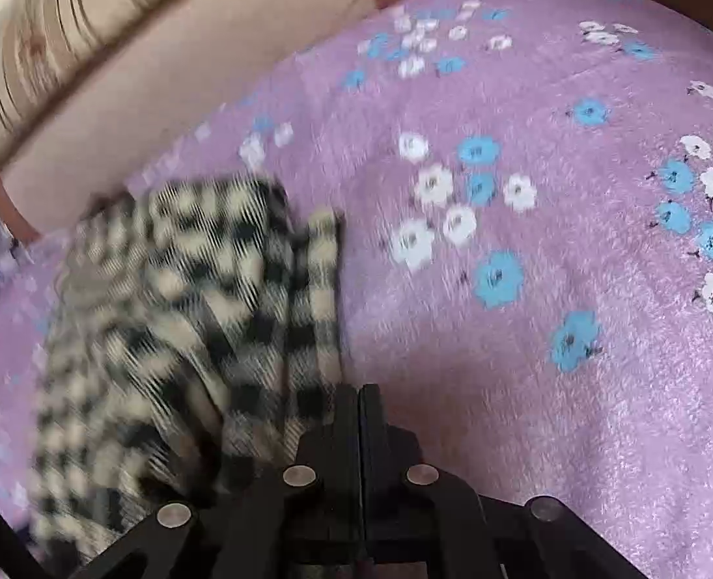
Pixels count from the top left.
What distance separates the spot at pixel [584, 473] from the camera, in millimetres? around 113 mm
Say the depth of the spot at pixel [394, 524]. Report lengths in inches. around 2.7 in
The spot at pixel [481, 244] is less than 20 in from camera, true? yep
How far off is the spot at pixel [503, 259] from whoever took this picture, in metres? around 0.171 m
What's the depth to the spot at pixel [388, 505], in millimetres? around 74 mm
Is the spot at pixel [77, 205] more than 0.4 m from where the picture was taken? yep
